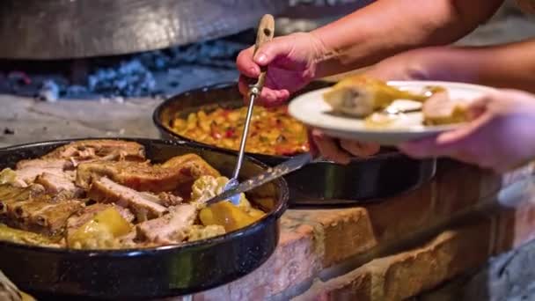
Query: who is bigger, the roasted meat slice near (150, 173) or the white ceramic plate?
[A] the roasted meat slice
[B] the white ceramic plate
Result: [B] the white ceramic plate
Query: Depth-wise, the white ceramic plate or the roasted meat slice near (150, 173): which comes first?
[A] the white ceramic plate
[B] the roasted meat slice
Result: [A] the white ceramic plate
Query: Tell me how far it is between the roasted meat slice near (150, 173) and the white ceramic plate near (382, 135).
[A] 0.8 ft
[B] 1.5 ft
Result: [B] 1.5 ft
